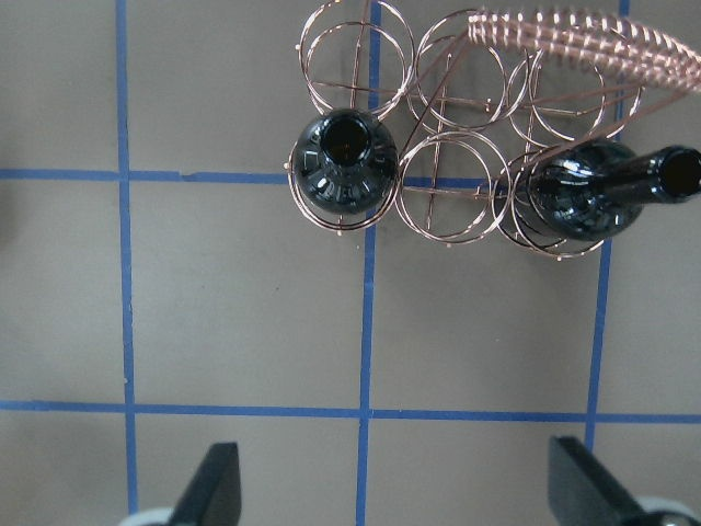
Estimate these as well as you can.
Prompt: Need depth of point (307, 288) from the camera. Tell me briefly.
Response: The range from the camera to point (307, 288) is 51.2 centimeters.

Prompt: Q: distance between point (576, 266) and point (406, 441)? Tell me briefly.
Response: The distance of point (576, 266) from point (406, 441) is about 25.0 centimeters.

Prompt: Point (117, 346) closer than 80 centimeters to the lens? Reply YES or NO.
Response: YES.

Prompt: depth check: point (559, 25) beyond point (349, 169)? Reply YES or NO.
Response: NO.

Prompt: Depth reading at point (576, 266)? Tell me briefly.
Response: In this image, the depth of point (576, 266) is roughly 51.0 centimeters.

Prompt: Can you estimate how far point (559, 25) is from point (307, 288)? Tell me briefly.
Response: Point (307, 288) and point (559, 25) are 37.5 centimeters apart.

